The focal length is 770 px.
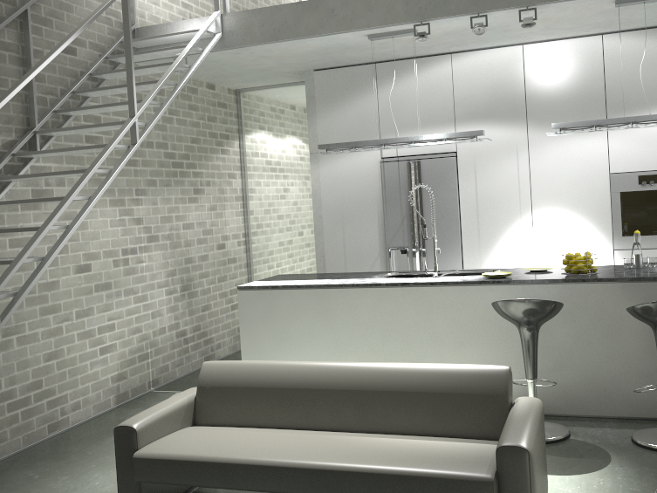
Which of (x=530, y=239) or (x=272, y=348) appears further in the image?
(x=530, y=239)

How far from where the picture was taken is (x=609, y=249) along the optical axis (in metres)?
7.16

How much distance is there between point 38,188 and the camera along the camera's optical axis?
570 centimetres

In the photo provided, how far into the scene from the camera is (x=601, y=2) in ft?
19.2

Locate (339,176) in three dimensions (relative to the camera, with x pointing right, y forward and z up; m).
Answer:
(0.12, 7.94, 0.72)

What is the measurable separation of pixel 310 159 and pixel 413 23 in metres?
2.28

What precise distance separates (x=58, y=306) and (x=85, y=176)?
1.51 m

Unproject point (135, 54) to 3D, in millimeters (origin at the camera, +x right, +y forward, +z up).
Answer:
(-1603, 6343, 1595)

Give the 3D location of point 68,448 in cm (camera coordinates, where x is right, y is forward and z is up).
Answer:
(-183, 546, -142)

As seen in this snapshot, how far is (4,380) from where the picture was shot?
17.4 ft

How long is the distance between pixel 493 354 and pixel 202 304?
3.43m

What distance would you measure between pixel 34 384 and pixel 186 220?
2.60 metres

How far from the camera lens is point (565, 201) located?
23.8 feet

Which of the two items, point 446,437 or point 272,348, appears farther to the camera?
point 272,348

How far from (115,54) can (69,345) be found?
2.56 metres

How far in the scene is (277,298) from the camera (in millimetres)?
6199

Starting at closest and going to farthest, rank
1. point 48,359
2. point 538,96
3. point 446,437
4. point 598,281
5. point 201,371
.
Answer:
point 446,437 < point 201,371 < point 598,281 < point 48,359 < point 538,96

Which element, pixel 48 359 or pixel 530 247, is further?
pixel 530 247

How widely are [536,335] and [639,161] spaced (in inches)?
108

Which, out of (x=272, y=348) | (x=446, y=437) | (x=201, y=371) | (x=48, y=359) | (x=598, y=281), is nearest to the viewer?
(x=446, y=437)

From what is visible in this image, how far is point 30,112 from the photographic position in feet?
18.3

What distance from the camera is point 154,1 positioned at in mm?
7326

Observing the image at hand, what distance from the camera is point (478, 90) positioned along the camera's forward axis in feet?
24.4
